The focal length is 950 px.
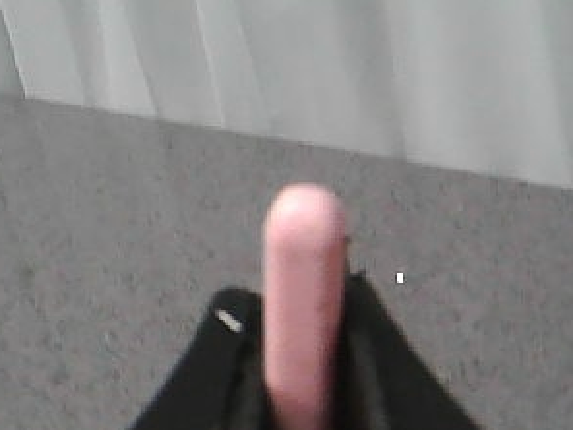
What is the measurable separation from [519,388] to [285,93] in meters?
0.357

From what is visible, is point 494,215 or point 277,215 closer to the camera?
point 277,215

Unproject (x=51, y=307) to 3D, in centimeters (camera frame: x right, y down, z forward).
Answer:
(-15.6, 6.0, 64.4)

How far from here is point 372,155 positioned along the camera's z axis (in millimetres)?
751

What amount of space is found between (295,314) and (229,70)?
0.724 metres

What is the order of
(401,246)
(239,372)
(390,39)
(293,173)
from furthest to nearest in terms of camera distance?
(293,173) → (390,39) → (401,246) → (239,372)

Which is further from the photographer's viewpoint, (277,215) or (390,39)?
(390,39)

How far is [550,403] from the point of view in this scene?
0.488m

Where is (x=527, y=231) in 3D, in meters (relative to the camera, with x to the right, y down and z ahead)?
(0.155, 0.010, 0.621)

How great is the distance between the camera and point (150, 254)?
68.1cm

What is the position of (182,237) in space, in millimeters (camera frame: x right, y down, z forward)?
(-75, 16, 694)

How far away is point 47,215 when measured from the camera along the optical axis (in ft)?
2.490

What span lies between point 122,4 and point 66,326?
349 mm

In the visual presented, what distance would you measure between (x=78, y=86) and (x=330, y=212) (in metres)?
0.904

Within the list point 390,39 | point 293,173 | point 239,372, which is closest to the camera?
point 239,372

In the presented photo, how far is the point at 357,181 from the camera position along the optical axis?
28.36 inches

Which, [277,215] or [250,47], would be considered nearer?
[277,215]

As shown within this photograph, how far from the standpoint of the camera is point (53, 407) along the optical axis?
55.3 centimetres

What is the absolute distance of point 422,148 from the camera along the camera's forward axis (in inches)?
28.51

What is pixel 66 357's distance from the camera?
59.3 cm

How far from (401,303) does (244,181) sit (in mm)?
216

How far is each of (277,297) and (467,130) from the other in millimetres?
614

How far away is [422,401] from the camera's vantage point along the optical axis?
0.088 m
